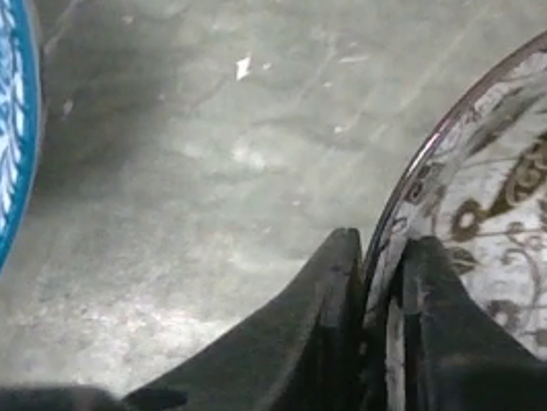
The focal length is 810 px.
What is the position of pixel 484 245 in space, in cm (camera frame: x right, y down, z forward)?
(4.2, 0.8, 15.9)

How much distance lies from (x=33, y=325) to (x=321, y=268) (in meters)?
0.092

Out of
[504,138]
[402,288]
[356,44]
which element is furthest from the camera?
[356,44]

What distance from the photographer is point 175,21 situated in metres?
0.175

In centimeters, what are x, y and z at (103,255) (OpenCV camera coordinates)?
(-3.6, 1.1, 18.8)

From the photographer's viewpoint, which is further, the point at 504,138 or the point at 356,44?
the point at 356,44

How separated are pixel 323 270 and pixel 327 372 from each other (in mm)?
26

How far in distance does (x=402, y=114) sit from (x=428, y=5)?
0.024 m

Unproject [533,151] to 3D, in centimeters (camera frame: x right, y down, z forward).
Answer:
(5.2, -1.1, 15.5)

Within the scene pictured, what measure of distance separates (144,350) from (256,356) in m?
0.106

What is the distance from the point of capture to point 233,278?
18.7cm

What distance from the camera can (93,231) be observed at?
0.187 m

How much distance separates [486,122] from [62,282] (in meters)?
0.102

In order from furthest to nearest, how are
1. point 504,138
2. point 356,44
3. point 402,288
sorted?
point 356,44
point 504,138
point 402,288

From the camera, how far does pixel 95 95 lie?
0.592ft

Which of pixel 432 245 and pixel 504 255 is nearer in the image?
pixel 432 245

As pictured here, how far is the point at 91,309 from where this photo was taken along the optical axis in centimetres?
19.1

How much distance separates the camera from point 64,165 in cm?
18.4

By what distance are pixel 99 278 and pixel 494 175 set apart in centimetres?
9.0

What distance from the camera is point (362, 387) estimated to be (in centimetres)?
12.8

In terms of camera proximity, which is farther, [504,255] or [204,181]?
[204,181]

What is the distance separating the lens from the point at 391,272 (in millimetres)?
132

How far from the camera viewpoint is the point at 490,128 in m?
0.146
